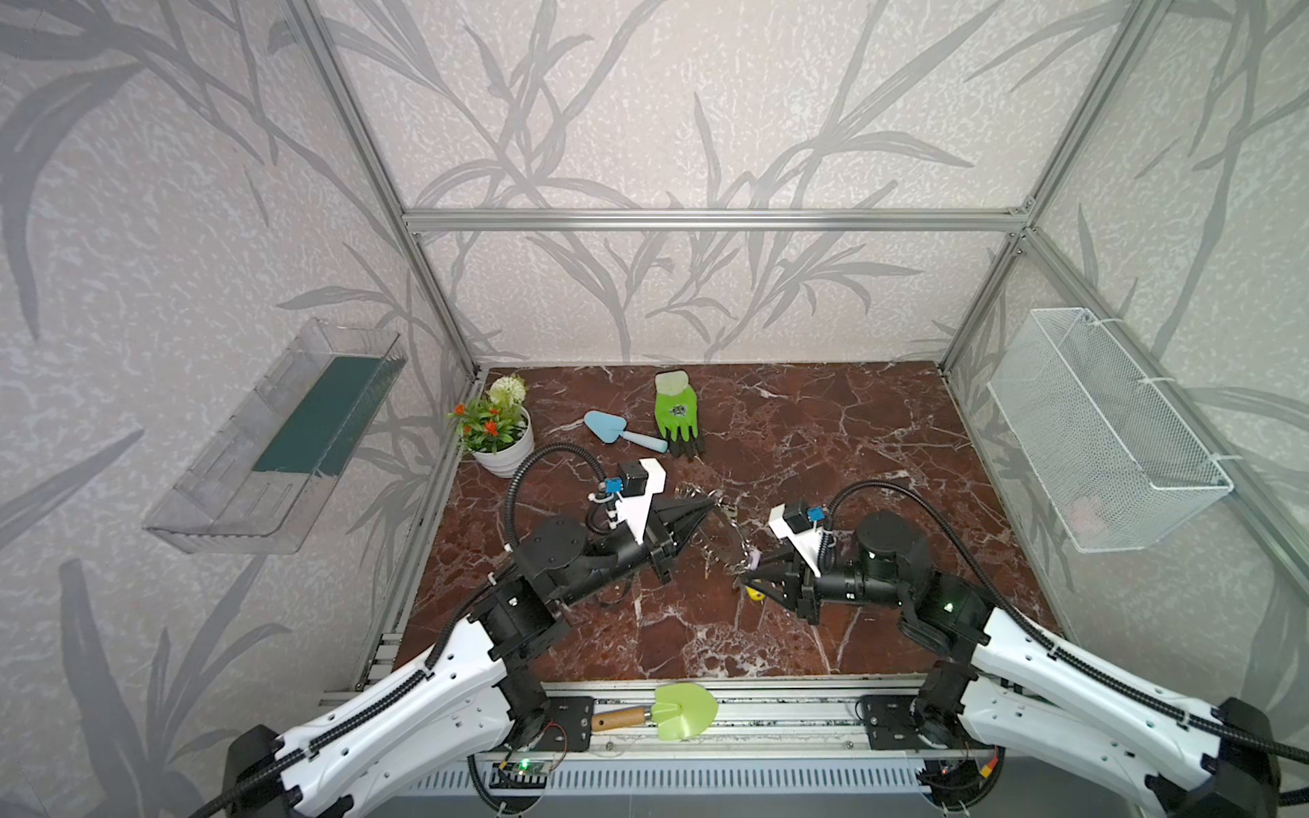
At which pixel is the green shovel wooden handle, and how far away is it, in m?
(678, 712), 0.751 m
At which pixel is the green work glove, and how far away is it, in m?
(676, 405), 1.138 m
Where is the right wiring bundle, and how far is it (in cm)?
(953, 784), 73.6 cm
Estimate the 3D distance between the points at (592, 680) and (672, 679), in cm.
12.7
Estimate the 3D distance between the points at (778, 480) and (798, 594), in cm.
42.0
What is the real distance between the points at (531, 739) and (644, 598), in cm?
26.6
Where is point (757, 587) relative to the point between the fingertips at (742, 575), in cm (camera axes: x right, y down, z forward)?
1.8, 1.0, -1.7
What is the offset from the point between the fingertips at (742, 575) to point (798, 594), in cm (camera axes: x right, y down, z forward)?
6.5, 0.6, -5.0
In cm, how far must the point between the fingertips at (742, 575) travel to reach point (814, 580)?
10.9
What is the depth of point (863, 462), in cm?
106.1
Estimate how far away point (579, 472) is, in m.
1.041
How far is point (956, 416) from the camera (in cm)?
113.9
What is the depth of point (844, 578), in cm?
60.6
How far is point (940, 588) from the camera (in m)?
0.571
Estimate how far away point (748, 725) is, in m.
0.765
